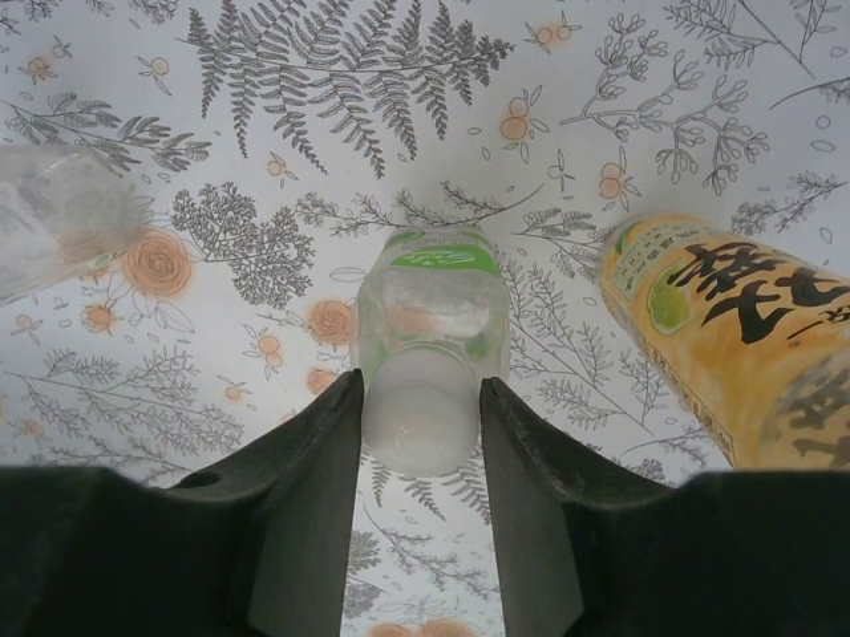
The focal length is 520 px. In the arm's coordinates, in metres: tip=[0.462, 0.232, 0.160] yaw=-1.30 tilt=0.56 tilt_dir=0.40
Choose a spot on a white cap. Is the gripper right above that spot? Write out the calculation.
White cap: pixel (420, 410)
Spot straight below the gripper: (421, 383)
Offset right in the image ≈ 0.001 m
Offset up in the image ≈ 0.000 m
Image right, in the arm's axes = (cos(yaw), sin(yaw)) = (cos(-1.30), sin(-1.30)) = (0.267, -0.964)
Image up, in the arm's axes = (-sin(yaw), cos(yaw)) = (0.964, 0.267)
Move = offset right × image right + offset up × image up = 0.001 × (0.267, -0.964) + 0.000 × (0.964, 0.267) = (0.000, -0.001) m
Goal = tip + move = (0.462, 0.232) + (0.000, -0.001) = (0.462, 0.231) m
Distance to move = √(0.000² + (-0.001)²) = 0.001 m
Lined up (within 0.02 m)? 0.001 < 0.02, so yes
